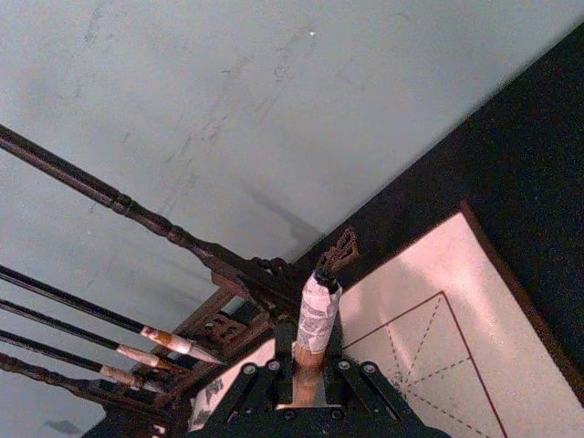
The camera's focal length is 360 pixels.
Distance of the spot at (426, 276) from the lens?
26.9 centimetres
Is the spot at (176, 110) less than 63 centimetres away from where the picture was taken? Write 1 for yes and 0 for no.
1
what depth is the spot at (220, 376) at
43.2 centimetres
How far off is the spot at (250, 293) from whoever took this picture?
26.8 centimetres
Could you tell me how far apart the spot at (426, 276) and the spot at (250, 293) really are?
13.2 centimetres
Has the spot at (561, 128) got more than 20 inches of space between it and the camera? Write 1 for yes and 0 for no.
0
